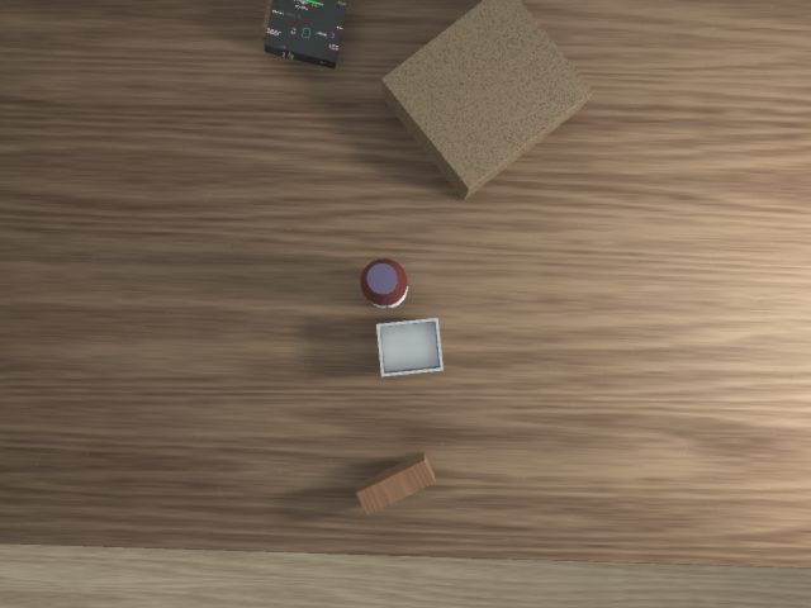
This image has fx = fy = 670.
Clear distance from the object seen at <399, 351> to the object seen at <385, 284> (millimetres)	17
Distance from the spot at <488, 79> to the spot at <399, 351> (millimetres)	331
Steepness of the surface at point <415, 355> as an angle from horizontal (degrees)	0
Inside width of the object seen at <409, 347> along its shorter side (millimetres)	54
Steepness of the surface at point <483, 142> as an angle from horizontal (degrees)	0
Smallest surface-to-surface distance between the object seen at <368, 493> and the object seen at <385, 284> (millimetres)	176
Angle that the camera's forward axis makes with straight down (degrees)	3
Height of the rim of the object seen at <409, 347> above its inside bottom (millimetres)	43
